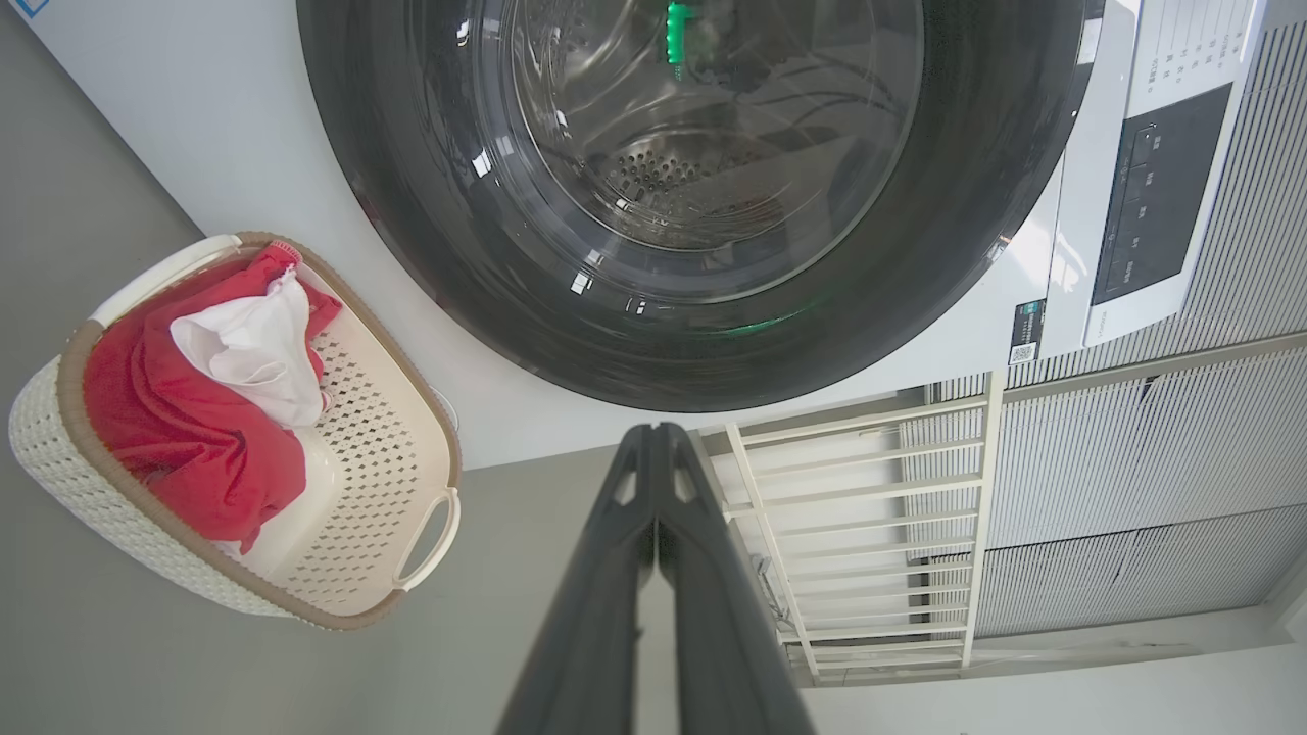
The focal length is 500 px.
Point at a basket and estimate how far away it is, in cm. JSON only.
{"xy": [320, 575], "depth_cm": 45.8}
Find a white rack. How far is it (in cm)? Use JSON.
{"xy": [855, 603], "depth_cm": 232.4}
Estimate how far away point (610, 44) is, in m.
0.367
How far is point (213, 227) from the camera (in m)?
0.430
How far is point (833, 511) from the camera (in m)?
1.979
